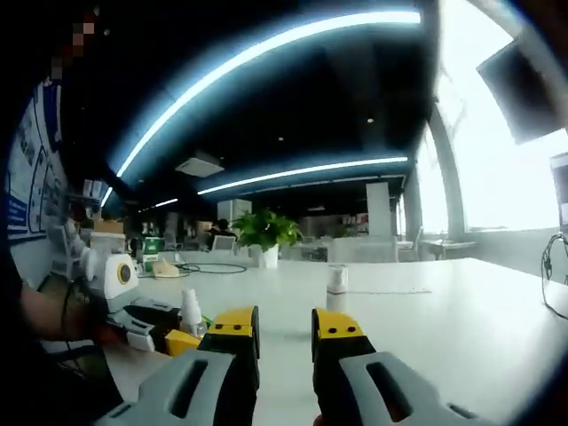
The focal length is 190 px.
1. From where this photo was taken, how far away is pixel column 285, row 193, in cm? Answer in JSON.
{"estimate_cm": 543.2}
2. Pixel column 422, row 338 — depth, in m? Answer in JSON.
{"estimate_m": 0.202}
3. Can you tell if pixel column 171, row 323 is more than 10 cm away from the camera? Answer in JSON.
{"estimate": true}
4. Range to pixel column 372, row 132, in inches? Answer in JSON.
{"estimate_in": 113.0}
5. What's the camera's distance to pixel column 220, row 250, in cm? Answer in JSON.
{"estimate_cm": 301.1}
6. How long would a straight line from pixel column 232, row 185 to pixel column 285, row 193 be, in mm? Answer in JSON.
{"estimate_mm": 1543}
